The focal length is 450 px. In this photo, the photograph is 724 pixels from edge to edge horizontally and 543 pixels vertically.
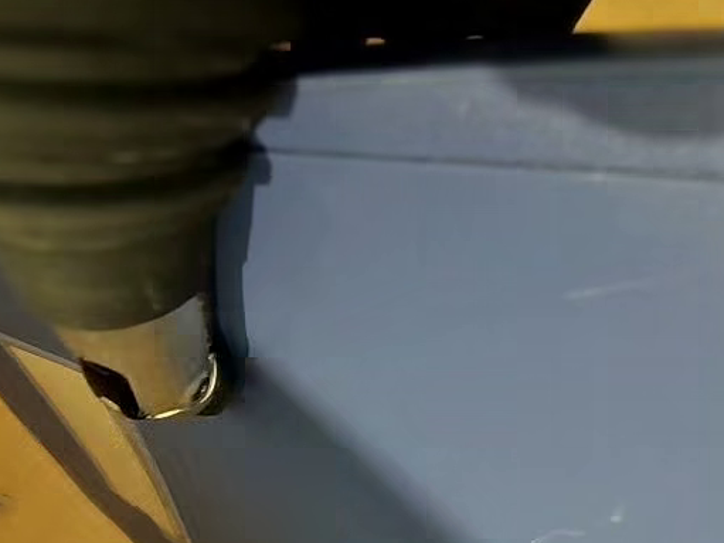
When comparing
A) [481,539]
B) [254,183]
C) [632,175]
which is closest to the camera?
[632,175]

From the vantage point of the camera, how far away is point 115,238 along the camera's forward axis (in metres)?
0.071

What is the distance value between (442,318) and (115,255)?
56mm

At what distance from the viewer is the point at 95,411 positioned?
0.130 metres

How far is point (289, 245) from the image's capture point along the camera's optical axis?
0.073 metres

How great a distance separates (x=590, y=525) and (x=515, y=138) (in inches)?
2.78

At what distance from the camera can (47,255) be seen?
74 millimetres

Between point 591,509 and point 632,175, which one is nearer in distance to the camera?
point 632,175

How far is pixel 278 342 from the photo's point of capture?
0.087 m

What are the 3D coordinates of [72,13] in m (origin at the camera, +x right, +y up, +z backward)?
(-0.037, 0.033, -0.053)

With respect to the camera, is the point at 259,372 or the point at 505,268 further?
the point at 259,372

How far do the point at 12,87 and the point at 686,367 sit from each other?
10.2cm

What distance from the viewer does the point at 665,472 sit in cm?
7.8

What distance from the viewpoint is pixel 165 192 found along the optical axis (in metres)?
0.069

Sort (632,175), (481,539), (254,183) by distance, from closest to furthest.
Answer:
(632,175) → (254,183) → (481,539)

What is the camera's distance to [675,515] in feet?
0.261

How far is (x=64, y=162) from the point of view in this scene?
6.3 centimetres

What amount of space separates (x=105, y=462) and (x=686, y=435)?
9.77 inches

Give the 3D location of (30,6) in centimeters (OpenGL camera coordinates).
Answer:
(-4.2, 3.4, -5.2)

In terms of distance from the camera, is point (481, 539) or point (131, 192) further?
point (481, 539)

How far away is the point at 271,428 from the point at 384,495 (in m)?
0.029

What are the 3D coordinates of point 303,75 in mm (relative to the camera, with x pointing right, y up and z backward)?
(-9, 29, -65)
